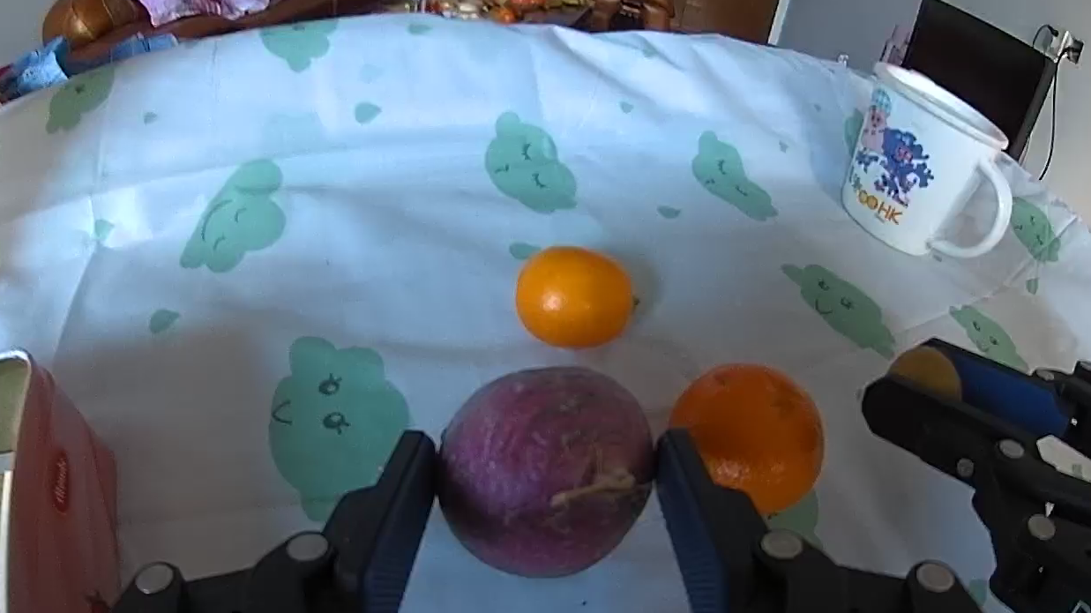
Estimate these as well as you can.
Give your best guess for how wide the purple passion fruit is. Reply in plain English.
The width across the purple passion fruit works out to 44 mm.
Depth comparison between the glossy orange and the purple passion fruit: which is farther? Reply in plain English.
Looking at the glossy orange and the purple passion fruit, the one further back is the glossy orange.
